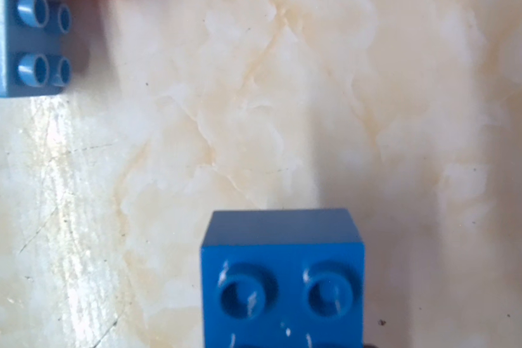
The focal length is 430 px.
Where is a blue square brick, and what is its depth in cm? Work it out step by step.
Pixel: (280, 259)
Opposite edges: (205, 347), (362, 344)
Size in the image = √((362 - 205)² + (347 - 344)²) = 157 px
Actual size ≈ 3.1 cm
Distance = focal length × actual size / size in the image = 430 × 3.1 / 157 = 8.5 cm
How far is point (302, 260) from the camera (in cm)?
8.5
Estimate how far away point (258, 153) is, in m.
0.155
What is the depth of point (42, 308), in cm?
15.4
